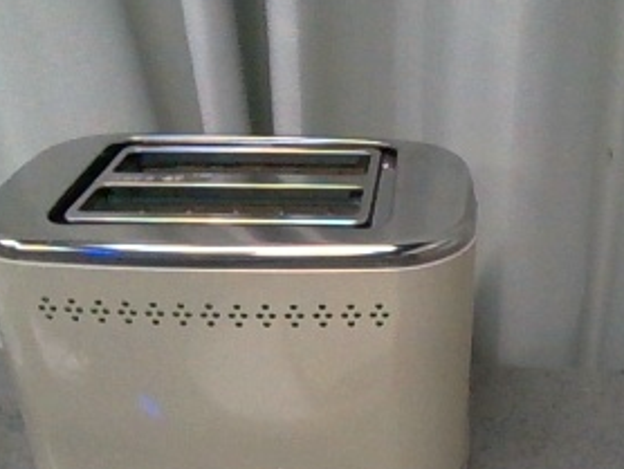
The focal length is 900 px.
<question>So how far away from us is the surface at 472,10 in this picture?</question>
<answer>around 0.578 m</answer>
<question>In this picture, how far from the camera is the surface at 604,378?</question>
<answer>around 0.620 m</answer>
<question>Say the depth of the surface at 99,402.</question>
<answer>around 0.464 m</answer>
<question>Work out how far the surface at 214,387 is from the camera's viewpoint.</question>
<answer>around 0.448 m</answer>
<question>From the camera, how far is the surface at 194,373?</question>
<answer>around 0.446 m</answer>
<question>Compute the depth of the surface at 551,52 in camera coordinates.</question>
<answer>around 0.566 m</answer>
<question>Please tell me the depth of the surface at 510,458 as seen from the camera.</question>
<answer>around 0.539 m</answer>
